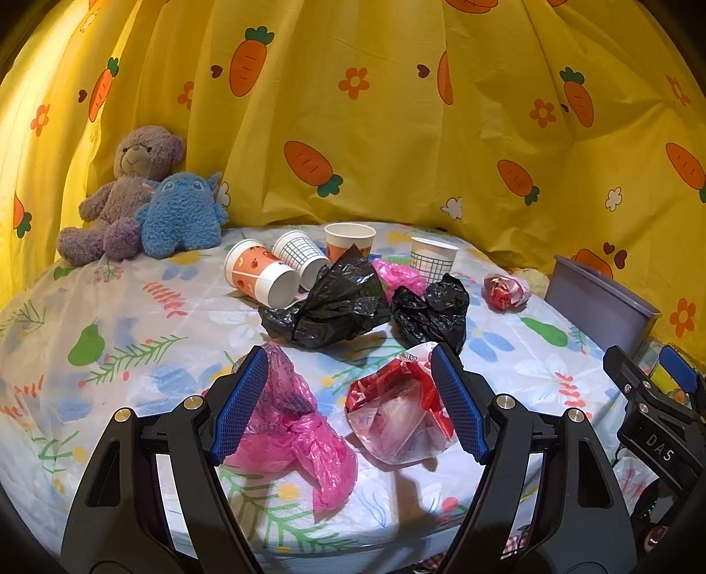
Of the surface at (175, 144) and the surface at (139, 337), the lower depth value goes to the surface at (139, 337).
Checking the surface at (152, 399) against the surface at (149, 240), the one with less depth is the surface at (152, 399).
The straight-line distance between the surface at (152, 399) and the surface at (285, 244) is 10.6 inches.
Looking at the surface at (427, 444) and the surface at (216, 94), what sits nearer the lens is the surface at (427, 444).
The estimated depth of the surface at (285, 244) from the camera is 14.7 inches.
